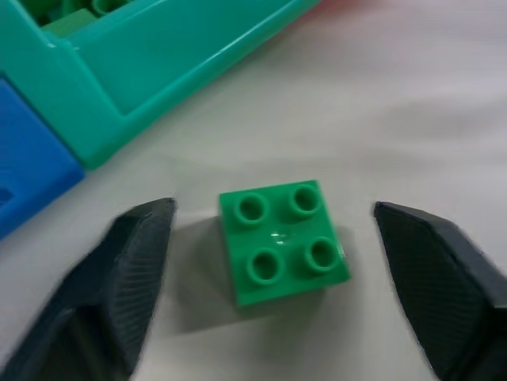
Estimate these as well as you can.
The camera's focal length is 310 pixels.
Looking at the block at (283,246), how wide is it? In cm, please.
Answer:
3.2
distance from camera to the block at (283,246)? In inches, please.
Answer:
3.5
